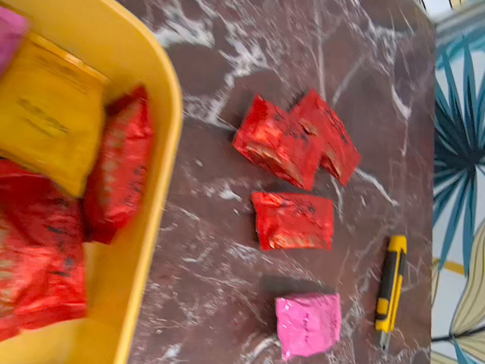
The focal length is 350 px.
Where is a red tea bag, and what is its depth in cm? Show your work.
Pixel: (294, 218)
Endpoints: (292, 193), (292, 248)
Apparent span = 248 − 193 = 55 px
Physical span ≈ 5.2 cm
Distance from the camera = focal length × physical span ÷ apparent span = 350 × 5.2 ÷ 55 = 33.1 cm
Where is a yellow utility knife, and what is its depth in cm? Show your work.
Pixel: (390, 287)
Endpoints: (380, 346), (399, 235)
Apparent span = √((399 − 380)² + (346 − 235)²) = 113 px
Physical span ≈ 15.0 cm
Distance from the camera = focal length × physical span ÷ apparent span = 350 × 15.0 ÷ 113 = 46.5 cm
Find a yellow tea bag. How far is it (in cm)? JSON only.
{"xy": [36, 122], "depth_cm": 17.7}
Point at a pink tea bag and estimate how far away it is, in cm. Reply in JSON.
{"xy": [308, 315], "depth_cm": 33.9}
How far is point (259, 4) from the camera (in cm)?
36.6
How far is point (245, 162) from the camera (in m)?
0.34
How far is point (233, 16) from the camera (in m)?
0.34
